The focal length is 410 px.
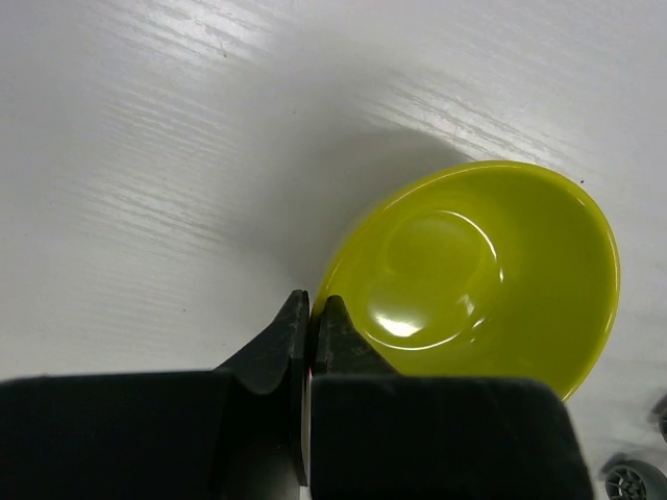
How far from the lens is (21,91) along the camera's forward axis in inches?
5.34

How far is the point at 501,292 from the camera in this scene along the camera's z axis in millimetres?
177

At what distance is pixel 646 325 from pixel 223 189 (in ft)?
0.734

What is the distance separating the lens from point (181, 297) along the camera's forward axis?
172mm

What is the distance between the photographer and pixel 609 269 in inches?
5.64

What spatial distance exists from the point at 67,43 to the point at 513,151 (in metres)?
0.167

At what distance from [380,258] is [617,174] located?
4.42 inches

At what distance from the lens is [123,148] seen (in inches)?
5.77

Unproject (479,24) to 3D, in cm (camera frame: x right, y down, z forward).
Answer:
(5.2, -8.4, 14.7)

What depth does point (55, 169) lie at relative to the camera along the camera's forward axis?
0.480ft

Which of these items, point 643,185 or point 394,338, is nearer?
point 394,338

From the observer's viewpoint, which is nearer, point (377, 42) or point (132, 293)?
point (377, 42)

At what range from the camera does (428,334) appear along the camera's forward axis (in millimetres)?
185

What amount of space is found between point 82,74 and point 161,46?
0.028 m

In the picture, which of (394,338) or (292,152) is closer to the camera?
(394,338)

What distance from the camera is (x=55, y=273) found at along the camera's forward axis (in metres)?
0.161

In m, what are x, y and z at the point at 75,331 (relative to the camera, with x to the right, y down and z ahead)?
(-0.110, 0.032, 0.171)
